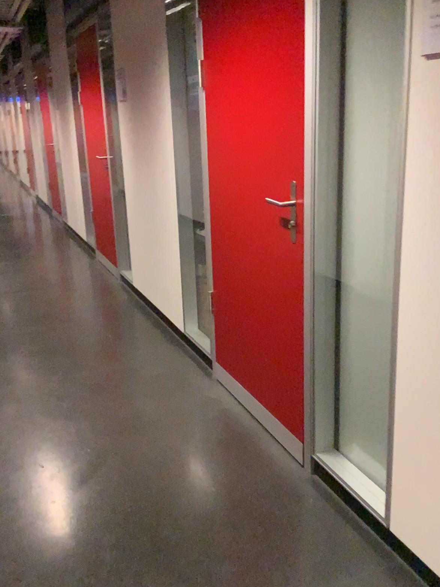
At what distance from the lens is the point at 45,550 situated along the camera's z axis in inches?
79.5

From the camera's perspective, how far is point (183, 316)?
3770 mm

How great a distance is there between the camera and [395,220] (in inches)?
69.2

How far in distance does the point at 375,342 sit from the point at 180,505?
3.03ft

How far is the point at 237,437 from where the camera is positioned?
267cm

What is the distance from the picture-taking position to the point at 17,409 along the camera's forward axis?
117 inches

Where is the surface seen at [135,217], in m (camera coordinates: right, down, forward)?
(-0.62, -0.56, 4.40)

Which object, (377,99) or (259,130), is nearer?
(377,99)

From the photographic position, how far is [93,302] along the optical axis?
461 centimetres

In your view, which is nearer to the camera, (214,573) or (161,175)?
(214,573)

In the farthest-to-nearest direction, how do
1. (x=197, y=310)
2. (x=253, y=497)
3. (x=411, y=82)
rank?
(x=197, y=310) → (x=253, y=497) → (x=411, y=82)

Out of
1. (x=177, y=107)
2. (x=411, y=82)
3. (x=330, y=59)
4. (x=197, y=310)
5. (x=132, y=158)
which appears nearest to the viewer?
(x=411, y=82)

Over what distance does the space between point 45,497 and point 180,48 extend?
2.27m

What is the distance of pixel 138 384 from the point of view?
10.6 ft

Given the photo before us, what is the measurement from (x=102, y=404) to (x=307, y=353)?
1.22 meters

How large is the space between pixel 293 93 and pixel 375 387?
1.05 metres

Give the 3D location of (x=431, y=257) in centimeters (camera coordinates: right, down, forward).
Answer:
(55, -9, 154)

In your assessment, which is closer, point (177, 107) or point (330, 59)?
point (330, 59)

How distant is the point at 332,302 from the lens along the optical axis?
7.15 ft

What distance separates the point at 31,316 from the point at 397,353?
3225 mm

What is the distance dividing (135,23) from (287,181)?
2239mm

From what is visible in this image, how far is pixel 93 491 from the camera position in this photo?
7.60 ft

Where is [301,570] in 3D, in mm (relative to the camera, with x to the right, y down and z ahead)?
(254, 855, 1880)
